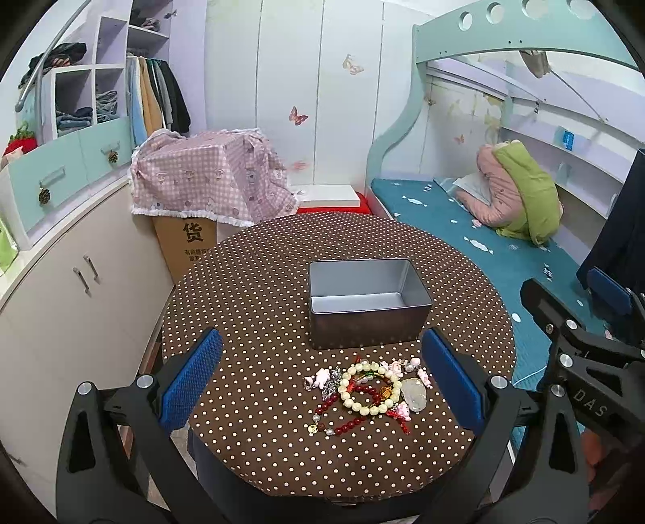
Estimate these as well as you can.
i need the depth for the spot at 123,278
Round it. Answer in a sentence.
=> The z-distance from the camera to the spot at 123,278 is 0.79 m.
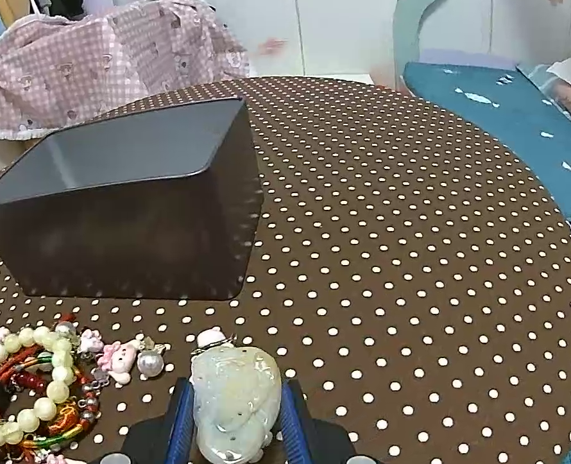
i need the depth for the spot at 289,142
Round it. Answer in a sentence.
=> The z-distance from the camera to the spot at 289,142 is 0.32 m.
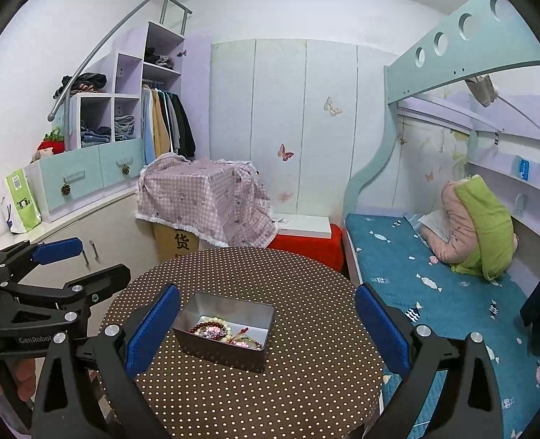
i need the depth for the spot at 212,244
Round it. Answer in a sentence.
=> The z-distance from the camera to the spot at 212,244 is 1.11 m.
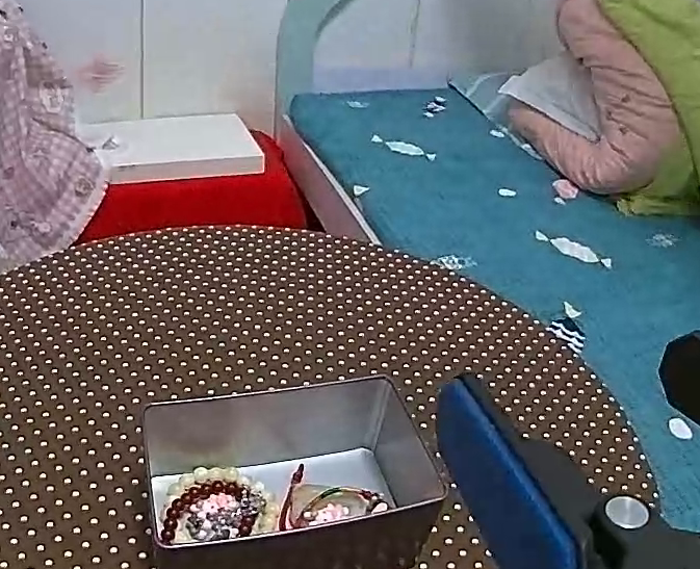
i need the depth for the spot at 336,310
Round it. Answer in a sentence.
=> The z-distance from the camera to the spot at 336,310 is 0.53 m.
